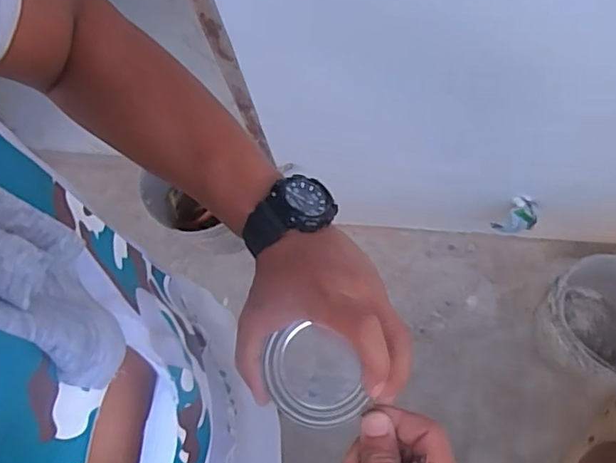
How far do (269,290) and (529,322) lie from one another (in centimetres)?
118.1

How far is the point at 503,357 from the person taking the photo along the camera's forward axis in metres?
1.362

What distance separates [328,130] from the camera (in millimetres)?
1031

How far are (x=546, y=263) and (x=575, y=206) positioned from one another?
29.2 centimetres

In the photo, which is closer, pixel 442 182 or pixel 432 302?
pixel 442 182

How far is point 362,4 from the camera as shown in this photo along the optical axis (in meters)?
0.693

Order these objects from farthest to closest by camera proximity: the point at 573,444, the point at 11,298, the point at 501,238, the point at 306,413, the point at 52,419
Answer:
the point at 501,238
the point at 573,444
the point at 306,413
the point at 52,419
the point at 11,298

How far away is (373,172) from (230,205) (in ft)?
2.571

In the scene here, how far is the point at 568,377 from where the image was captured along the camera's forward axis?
1.327m

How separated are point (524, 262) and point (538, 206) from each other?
11.64 inches

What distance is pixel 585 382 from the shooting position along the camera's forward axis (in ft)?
4.318

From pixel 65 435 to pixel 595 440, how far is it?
4.289ft

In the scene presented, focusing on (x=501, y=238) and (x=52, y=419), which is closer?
(x=52, y=419)

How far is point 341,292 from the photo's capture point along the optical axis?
0.344 metres

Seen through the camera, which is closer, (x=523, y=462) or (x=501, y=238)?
(x=523, y=462)

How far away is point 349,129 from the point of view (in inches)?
40.09

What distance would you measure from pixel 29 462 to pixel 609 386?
1384 mm

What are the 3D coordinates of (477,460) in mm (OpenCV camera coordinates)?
(411, 552, 1277)

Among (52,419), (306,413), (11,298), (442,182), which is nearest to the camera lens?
(11,298)

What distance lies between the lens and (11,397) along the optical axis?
26.4cm

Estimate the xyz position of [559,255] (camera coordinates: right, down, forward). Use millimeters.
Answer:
(690, 65, 1437)

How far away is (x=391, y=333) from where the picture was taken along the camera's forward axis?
1.116 ft

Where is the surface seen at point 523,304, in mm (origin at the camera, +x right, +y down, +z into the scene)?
(571, 192, 1390)
